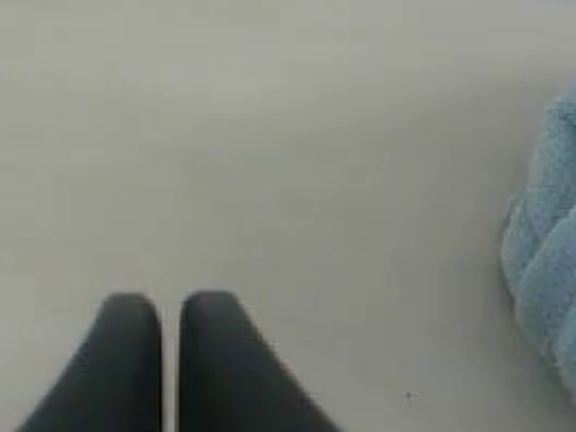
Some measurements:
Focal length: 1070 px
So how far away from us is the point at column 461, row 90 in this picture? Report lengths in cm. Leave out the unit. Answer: 58.7
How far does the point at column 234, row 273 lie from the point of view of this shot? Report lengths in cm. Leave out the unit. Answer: 42.4
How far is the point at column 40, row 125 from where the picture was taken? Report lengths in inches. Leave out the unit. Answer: 18.8
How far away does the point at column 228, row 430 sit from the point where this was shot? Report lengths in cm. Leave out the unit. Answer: 8.6
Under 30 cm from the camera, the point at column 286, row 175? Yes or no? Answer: No
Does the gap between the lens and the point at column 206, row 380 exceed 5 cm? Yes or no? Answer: Yes
